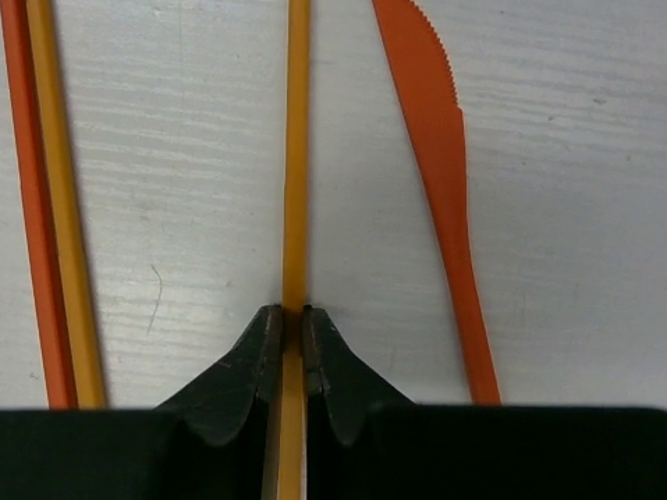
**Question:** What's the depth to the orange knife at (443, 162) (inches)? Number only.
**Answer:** 5.5

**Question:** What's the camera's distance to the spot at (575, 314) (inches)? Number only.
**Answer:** 6.1

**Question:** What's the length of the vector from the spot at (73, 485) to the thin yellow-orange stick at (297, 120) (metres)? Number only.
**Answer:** 0.113

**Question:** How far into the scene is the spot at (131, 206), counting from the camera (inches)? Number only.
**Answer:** 5.5

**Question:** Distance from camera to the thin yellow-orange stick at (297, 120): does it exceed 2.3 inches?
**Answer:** Yes.

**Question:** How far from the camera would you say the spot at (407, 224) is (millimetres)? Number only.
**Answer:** 145

